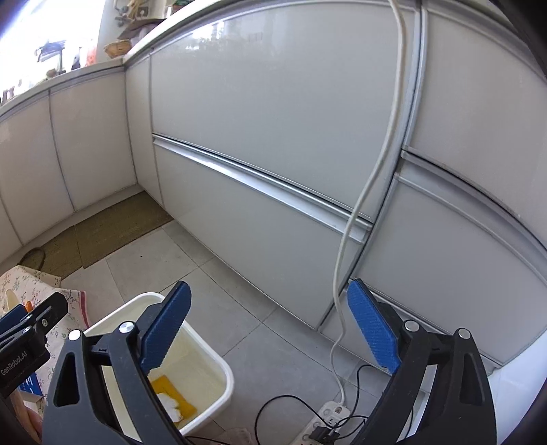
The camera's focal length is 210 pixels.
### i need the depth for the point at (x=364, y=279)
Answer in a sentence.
Measured from the camera, the point at (x=364, y=279) is 12.1 inches away.

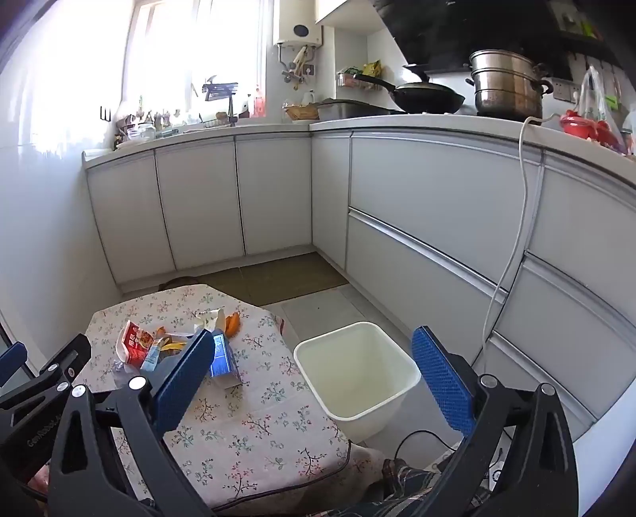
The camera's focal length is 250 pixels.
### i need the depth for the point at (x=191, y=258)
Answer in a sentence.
Measured from the camera, the point at (x=191, y=258) is 47.4 inches away.

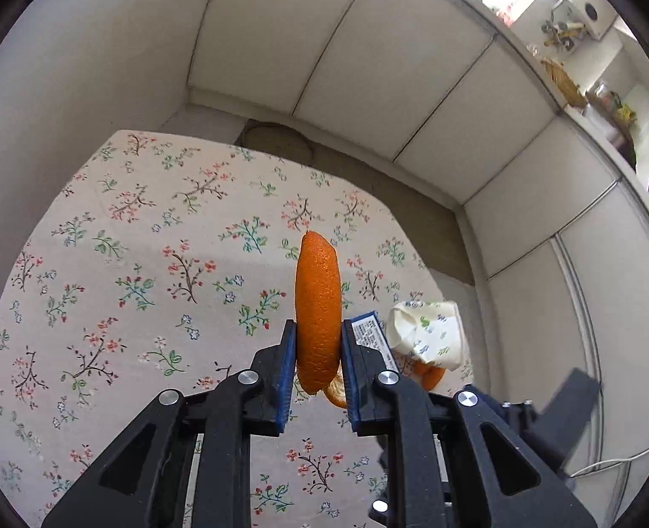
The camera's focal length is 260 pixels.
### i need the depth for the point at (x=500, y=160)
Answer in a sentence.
Measured from the camera, the point at (x=500, y=160) is 31.6 inches away.

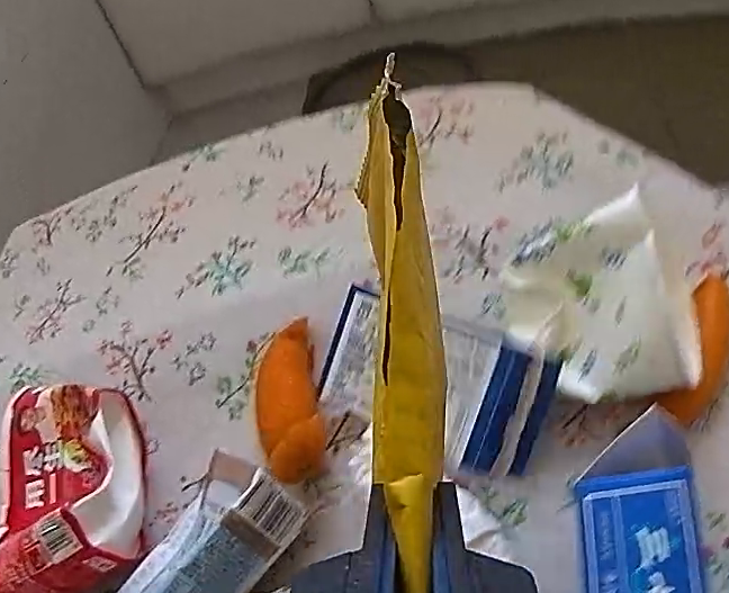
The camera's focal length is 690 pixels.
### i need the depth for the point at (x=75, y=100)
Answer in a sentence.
Measured from the camera, the point at (x=75, y=100) is 35.4 inches away.

